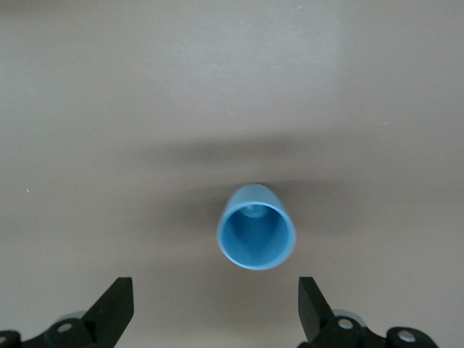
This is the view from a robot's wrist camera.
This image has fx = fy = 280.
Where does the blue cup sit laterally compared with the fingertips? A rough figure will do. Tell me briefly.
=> It comes to 4 centimetres to the right.
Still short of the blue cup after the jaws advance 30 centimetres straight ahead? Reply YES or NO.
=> NO.
